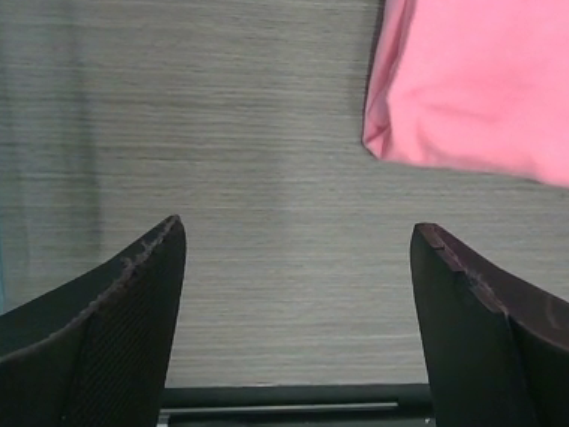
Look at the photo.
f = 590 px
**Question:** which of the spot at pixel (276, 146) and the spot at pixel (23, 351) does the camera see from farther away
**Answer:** The spot at pixel (276, 146).

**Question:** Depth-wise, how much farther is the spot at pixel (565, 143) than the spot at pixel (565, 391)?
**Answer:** 270 millimetres.

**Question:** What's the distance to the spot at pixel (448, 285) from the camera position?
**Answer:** 113 millimetres.

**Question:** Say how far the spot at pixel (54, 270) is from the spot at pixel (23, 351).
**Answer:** 275 millimetres.

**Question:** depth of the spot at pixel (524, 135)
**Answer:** 330 millimetres.

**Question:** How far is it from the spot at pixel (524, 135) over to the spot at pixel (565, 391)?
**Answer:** 293 millimetres.

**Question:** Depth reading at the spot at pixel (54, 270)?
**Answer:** 330 millimetres.

